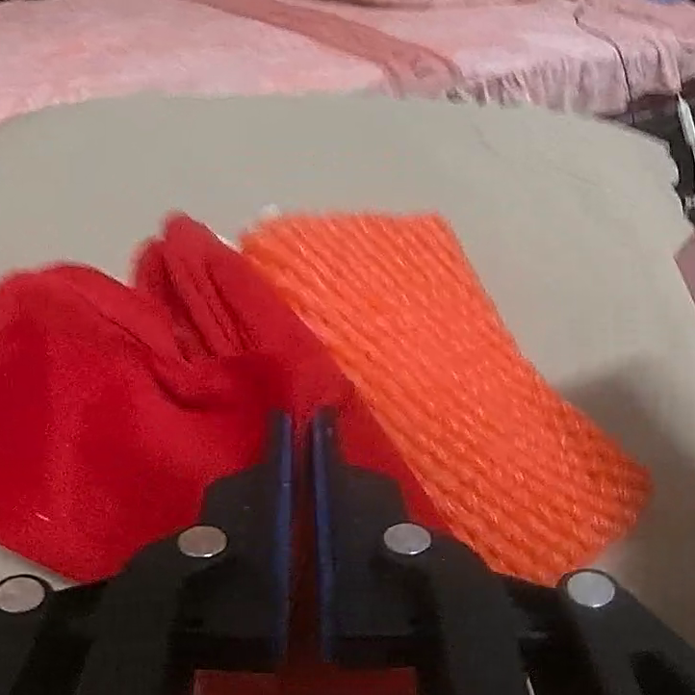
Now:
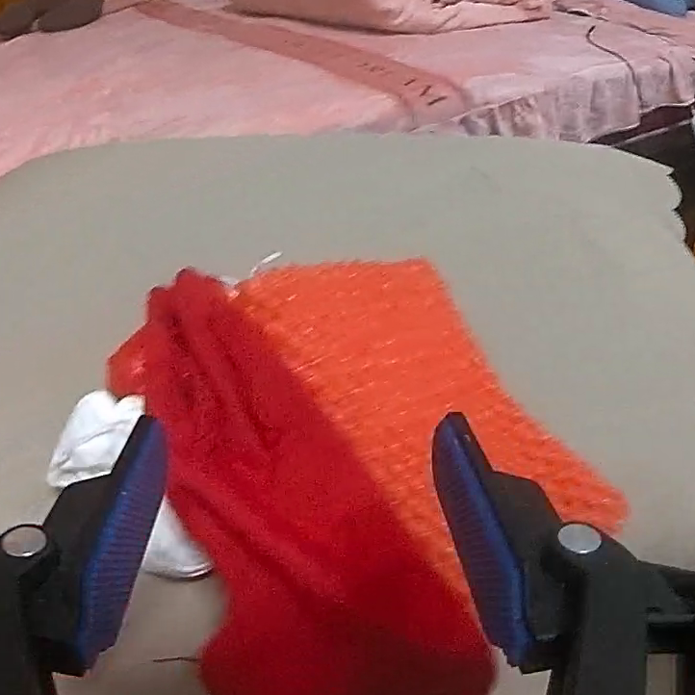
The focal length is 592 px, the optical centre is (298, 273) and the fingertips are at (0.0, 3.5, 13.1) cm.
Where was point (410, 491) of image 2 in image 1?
[436, 463]
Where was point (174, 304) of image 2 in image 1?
[166, 253]
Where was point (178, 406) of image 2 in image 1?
[171, 364]
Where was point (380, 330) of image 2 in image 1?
[395, 287]
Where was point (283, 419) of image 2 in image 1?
[293, 381]
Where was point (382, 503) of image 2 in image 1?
[408, 476]
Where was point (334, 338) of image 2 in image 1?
[347, 294]
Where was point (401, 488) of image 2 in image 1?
[427, 460]
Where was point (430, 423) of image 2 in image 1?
[450, 388]
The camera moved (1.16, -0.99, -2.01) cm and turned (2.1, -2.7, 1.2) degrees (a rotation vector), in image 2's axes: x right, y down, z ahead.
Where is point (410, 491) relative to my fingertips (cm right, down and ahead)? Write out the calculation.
Same point in image 1: (436, 463)
Lens distortion: large, but it mostly cancels out here
Corrected for the turn = (436, 463) rotated by (-2.1, 2.7, -1.2) degrees = (472, 486)
Parallax in x = 472 - 410 = 62 px
Pixels from centre = 472 - 298 = 174 px
Depth = (focal length * move right - pixels from centre * move ahead) / parallax = (592 * 1.16 - 174 * (-2.01)) / 62 = (686.72 - (-349.74)) / 62 = 1036.46 / 62 = 16.7 cm
Right of the camera: about 3.4 cm
Down from the camera: about 6.6 cm
Offset = (right, down, depth) - fingertips = (3.4, 6.6, 16.7) - (0.0, 3.5, 13.1) = (3.4, 3.1, 3.6) cm
Between the fingers? no
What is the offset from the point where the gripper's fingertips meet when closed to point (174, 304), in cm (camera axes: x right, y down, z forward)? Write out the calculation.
Same point in image 1: (166, 253)
Lens distortion: small
Corrected for the turn = (166, 253) rotated by (-2.1, 2.7, -1.2) degrees = (195, 277)
Parallax in y = 277 - 304 = -27 px
Pixels from centre = 277 - 273 = 4 px
Depth = (focal length * move down - pixels from centre * move ahead) / parallax = (592 * (-0.99) - 4 * (-2.01)) / (-27) = (-586.08 - (-8.04)) / (-27) = -578.04 / (-27) = 21.4 cm
Right of the camera = (x - centre x) * depth / focal length = (174 - 298) * 21.4 / 592 = -4.5 cm
Down from the camera = (y - centre y) * depth / focal length = (304 - 273) * 21.4 / 592 = 1.1 cm
Offset = (right, down, depth) - fingertips = (-4.5, 1.1, 21.4) - (0.0, 3.5, 13.1) = (-4.5, -2.4, 8.3) cm
Between the fingers? no
